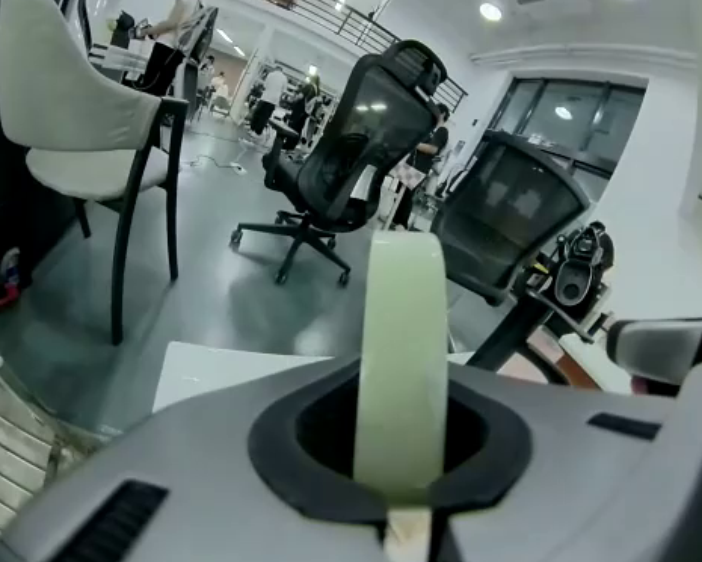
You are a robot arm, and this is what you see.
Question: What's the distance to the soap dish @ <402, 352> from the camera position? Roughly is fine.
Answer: 3 inches

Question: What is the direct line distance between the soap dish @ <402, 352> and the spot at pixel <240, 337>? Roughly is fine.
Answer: 32 inches

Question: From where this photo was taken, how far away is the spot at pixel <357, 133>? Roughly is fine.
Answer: 30 inches

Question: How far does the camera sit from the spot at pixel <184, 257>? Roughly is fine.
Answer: 36 inches

